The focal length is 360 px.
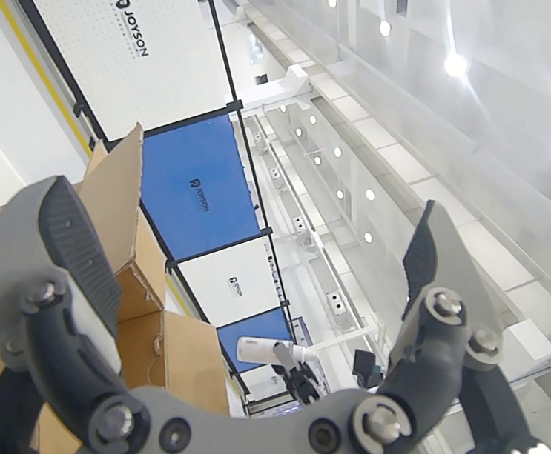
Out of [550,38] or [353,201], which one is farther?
[353,201]

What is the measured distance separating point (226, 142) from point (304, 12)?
6.334 m

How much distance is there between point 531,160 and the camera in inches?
182.98

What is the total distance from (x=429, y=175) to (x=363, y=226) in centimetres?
179.1

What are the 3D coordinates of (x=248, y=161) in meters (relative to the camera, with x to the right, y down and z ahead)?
(-0.224, -0.568, 3.034)

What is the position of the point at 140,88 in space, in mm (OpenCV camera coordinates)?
(-941, -970, 2328)

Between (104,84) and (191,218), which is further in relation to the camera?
(191,218)

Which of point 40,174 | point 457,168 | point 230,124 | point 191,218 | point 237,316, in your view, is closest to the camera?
point 40,174

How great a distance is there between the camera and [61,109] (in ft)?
6.918

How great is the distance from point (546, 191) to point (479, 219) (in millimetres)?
1160

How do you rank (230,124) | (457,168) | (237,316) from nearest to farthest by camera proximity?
(230,124) < (237,316) < (457,168)

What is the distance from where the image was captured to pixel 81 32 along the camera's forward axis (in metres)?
1.974

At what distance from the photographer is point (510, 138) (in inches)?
187.92

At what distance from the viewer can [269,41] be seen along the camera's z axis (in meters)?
7.656

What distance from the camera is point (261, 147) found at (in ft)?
25.124

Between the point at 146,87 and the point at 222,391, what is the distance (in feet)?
7.427

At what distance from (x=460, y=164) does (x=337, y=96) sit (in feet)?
8.940

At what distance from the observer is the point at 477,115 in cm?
508.2

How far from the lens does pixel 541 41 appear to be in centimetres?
384.1

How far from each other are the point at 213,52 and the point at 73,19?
2.948 feet

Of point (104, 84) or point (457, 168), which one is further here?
point (457, 168)

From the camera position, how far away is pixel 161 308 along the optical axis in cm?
65.5

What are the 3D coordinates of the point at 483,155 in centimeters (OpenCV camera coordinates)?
(303.6, -105.1, 522.8)
